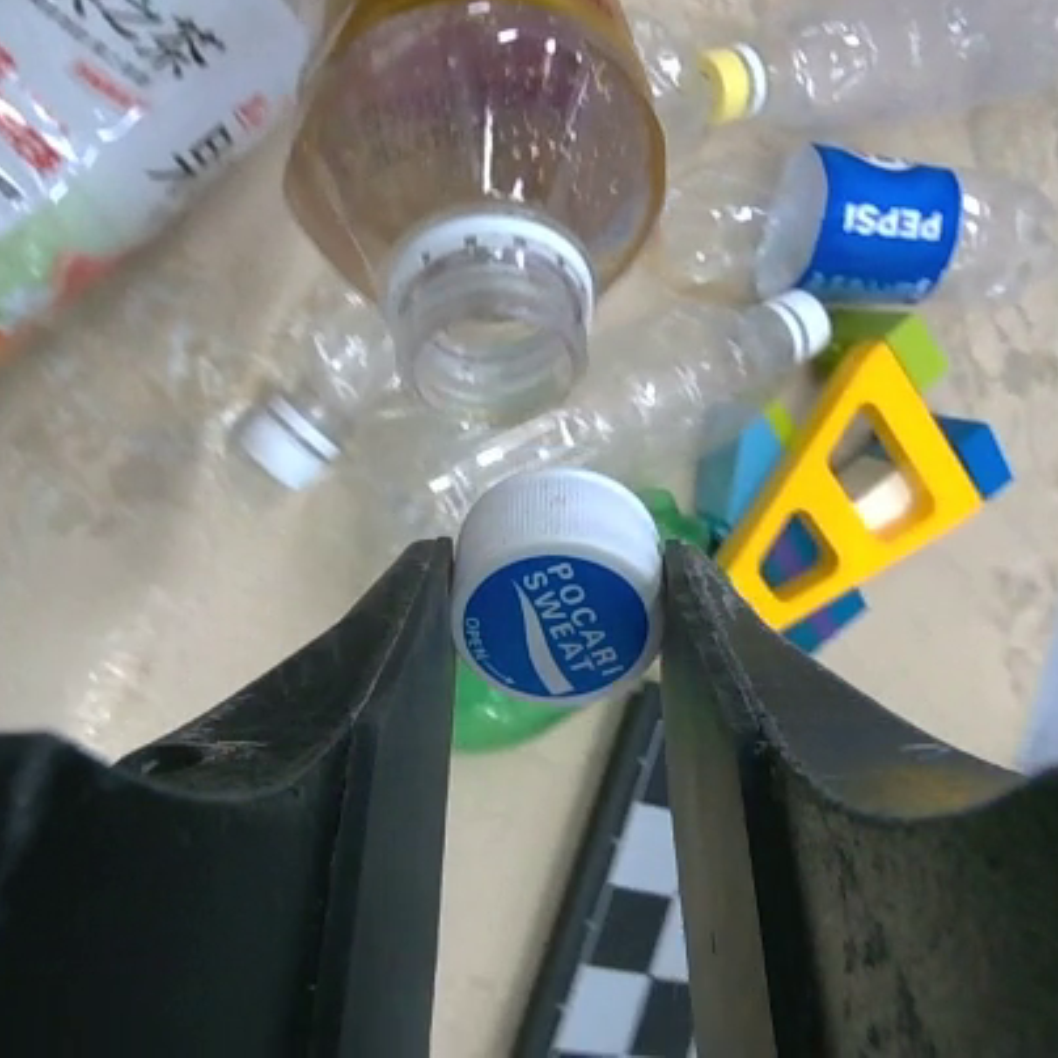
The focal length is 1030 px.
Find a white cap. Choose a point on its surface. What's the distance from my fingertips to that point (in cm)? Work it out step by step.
Where the fingertips would meet: pixel (561, 569), depth ≈ 14.9 cm
White cap: pixel (559, 546), depth ≈ 13.8 cm
Forward = object depth − fingertip depth = 13.8 − 14.9 = -1.1 cm
Right of the fingertips ≈ 0.0 cm
Down from the fingertips ≈ -0.4 cm
Total distance = √(forward² + right² + down²) = √((-1.1)² + 0.0² + (-0.4)²) = 1.2 cm
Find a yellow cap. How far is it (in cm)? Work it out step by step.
Pixel: (734, 69)
Edge pixels: (727, 48), (741, 115)
Size in pixels = √((741 − 727)² + (115 − 48)²) = 68 px
Actual size ≈ 2.7 cm
Depth = focal length × actual size ÷ size in pixels = 1030 × 2.7 ÷ 68 = 40.9 cm
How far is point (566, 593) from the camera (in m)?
0.138
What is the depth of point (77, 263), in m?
0.293
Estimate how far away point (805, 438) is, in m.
0.437
